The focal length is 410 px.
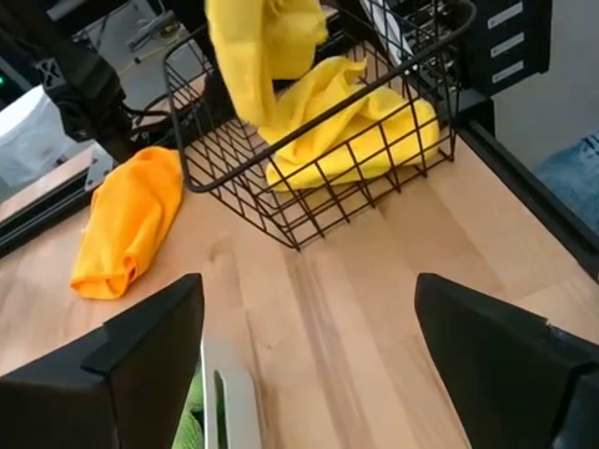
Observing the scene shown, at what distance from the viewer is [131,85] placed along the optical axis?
11.410 ft

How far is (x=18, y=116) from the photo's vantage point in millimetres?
2153

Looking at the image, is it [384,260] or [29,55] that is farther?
[29,55]

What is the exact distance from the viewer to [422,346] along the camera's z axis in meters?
0.276

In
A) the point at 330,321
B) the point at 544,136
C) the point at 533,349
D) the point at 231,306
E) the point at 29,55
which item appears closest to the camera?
the point at 533,349

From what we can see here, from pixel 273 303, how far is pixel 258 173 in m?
0.172

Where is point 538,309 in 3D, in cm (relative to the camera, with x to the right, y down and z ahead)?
(14.9, 5.3, 26.0)

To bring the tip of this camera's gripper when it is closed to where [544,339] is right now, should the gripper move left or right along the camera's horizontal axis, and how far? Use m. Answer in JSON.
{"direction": "right", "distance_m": 0.038}

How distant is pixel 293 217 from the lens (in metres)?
0.396

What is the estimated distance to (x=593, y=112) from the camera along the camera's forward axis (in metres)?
1.314

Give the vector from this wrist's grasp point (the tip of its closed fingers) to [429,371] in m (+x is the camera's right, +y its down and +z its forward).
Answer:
(0.081, 0.075, 0.155)

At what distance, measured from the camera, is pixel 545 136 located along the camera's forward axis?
1338mm

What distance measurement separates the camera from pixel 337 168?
362mm

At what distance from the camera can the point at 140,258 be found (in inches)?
17.01

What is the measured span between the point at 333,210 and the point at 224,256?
121mm

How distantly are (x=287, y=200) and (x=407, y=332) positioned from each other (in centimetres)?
18.4

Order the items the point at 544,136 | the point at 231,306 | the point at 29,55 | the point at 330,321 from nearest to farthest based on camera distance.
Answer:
the point at 330,321, the point at 231,306, the point at 29,55, the point at 544,136

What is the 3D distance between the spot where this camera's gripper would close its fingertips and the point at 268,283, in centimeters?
25.7

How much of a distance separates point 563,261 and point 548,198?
52mm

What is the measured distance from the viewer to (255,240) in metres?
0.403

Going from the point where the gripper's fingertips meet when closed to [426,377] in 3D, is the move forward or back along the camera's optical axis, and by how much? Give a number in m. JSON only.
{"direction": "forward", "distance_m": 0.154}

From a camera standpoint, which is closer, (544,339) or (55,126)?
(544,339)

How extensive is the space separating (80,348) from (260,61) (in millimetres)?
293

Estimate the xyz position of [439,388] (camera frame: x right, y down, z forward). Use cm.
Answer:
(8.7, 10.3, 25.7)

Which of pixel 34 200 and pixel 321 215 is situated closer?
pixel 321 215

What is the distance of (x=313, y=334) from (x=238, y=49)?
0.228 metres

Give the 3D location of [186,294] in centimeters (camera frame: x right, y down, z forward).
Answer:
(-2.6, 1.6, 9.0)
